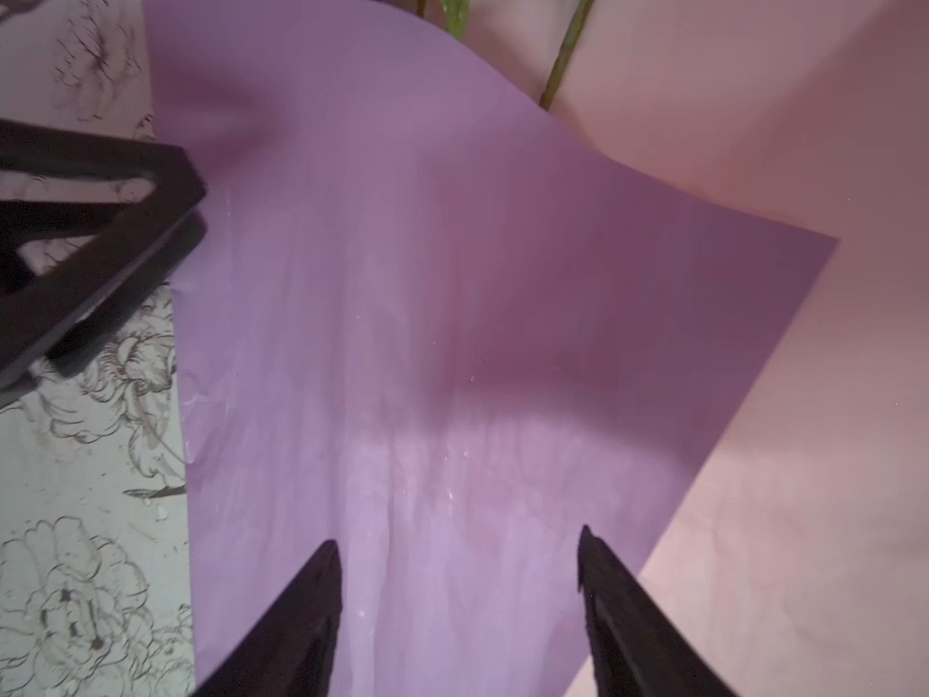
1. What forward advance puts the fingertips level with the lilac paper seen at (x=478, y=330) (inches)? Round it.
Around 3 in
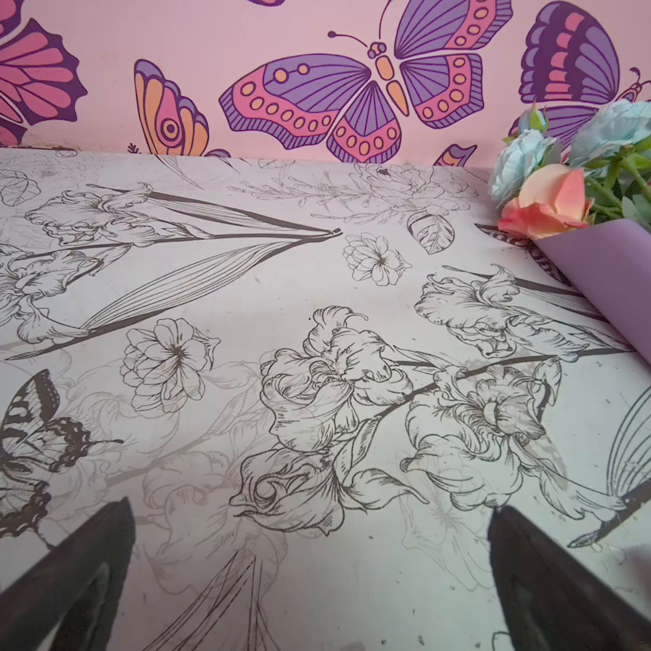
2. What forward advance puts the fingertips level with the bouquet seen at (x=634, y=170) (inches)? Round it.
Around 10 in
